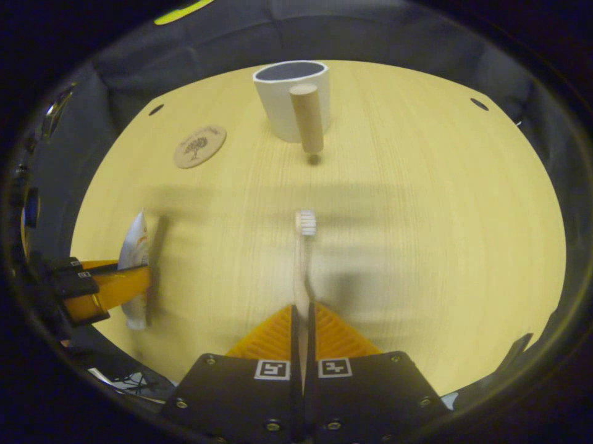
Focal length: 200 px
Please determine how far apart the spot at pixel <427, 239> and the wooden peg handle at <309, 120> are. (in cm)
That's roughly 16.6 centimeters.
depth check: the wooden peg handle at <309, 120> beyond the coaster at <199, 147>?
No
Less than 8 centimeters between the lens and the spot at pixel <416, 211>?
No
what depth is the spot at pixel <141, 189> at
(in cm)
Maybe 25.1 centimeters.
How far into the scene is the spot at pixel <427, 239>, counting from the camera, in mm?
I'd say 165 millimeters.
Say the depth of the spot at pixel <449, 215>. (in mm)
Approximately 170 millimeters.
